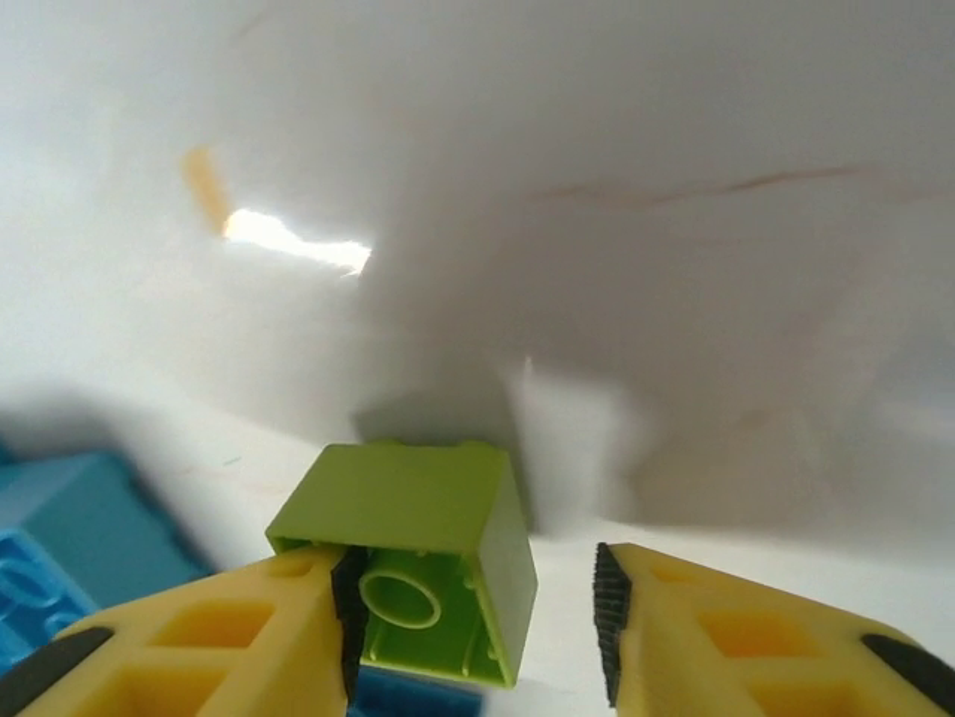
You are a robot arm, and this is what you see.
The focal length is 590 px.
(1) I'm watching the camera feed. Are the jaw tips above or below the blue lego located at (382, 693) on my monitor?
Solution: In the picture, the jaw tips are above the blue lego located at (382, 693).
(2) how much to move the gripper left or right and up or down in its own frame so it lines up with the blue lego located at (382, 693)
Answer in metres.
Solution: Go 0.023 m left and 0.061 m down.
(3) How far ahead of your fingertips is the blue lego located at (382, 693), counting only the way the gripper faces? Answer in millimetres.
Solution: 19 mm or so.
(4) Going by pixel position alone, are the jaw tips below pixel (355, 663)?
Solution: No.
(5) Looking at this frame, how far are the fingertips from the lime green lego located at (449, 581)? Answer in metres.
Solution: 0.008 m from the fingertips.
